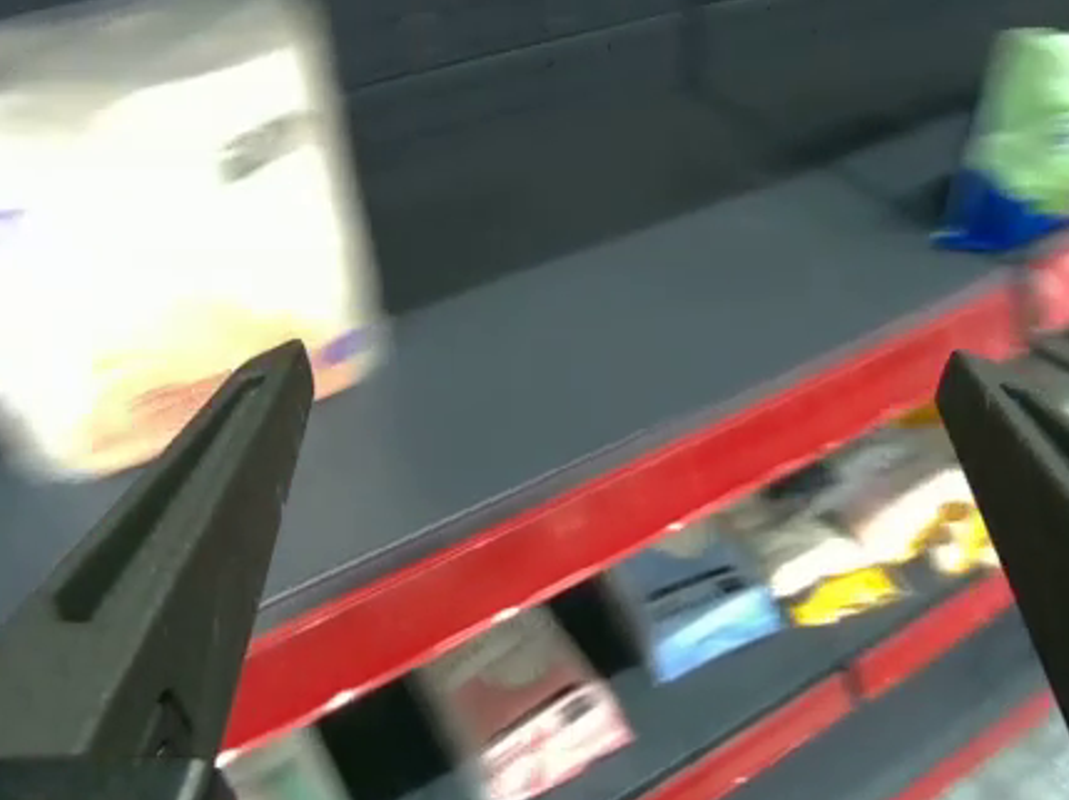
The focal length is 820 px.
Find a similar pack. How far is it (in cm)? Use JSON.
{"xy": [98, 225], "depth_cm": 29.3}
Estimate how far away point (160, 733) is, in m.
0.08
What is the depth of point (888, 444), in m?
0.79
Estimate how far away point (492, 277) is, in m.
0.45
